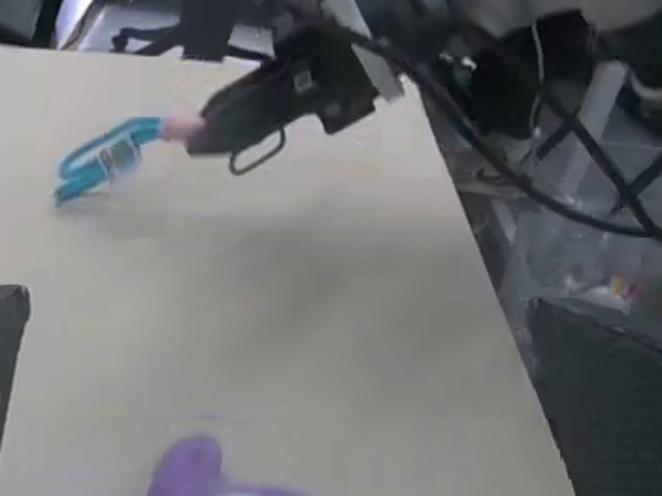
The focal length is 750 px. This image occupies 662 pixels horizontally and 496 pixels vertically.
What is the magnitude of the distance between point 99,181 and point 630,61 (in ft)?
1.035

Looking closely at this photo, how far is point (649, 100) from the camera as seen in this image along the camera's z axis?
0.401 metres

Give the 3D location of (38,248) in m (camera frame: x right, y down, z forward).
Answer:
(-0.175, 0.000, 0.428)

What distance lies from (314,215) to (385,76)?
0.401 ft

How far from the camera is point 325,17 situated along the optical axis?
36.7cm

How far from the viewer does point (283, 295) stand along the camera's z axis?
1.369 ft

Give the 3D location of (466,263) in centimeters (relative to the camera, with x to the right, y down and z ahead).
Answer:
(8.0, 0.9, 46.2)

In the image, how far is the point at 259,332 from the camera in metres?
0.390

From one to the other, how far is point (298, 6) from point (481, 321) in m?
0.194

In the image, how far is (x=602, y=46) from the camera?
395 millimetres

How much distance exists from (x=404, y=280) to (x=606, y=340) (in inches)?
14.01

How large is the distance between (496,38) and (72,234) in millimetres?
265

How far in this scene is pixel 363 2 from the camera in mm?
391

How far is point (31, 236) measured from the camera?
0.436 m

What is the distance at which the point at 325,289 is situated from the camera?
0.425 m

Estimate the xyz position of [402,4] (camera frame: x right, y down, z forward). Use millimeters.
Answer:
(35, -123, 388)

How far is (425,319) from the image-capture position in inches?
16.42

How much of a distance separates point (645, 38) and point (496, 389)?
183mm
